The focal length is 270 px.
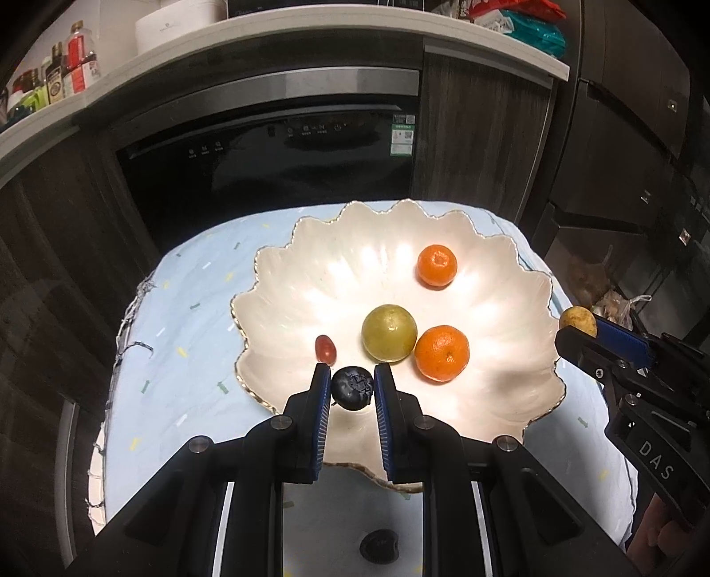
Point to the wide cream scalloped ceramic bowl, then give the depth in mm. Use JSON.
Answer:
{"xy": [311, 266], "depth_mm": 278}

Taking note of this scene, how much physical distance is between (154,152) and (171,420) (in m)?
0.462

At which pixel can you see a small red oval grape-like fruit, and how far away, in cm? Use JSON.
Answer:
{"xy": [325, 347], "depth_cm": 23.1}

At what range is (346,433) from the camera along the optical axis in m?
0.181

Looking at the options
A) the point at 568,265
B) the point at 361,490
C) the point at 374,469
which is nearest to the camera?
the point at 374,469

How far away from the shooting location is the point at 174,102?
293 mm

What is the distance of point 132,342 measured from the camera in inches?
9.37

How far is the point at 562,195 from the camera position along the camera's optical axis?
448mm

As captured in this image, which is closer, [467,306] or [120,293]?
[467,306]

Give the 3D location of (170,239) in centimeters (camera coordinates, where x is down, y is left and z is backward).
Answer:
(-14.3, 40.8, -50.8)

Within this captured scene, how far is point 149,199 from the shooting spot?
1.375 ft

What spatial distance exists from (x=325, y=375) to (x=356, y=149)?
1.484 ft

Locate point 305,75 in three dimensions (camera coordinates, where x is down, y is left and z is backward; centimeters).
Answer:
(-35.9, 7.3, -31.7)

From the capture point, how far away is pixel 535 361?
189 millimetres

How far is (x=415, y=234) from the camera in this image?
30.1 centimetres

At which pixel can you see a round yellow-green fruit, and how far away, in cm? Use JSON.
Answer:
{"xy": [388, 332], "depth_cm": 21.2}

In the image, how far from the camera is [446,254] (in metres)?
0.271

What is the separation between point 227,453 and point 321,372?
2.04 inches

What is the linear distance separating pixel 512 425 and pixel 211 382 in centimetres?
25.2

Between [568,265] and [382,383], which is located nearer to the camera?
[382,383]
